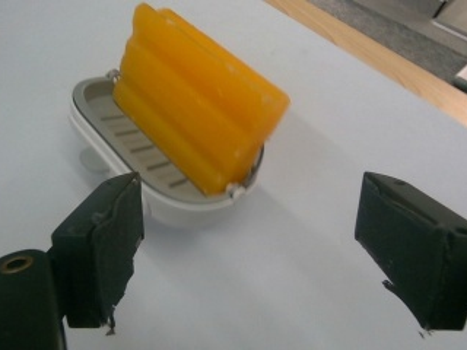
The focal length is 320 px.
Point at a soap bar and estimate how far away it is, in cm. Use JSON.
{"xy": [203, 105], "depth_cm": 18.3}
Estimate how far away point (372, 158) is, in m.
0.24
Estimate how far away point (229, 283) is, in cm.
19.6
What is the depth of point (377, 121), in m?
0.26
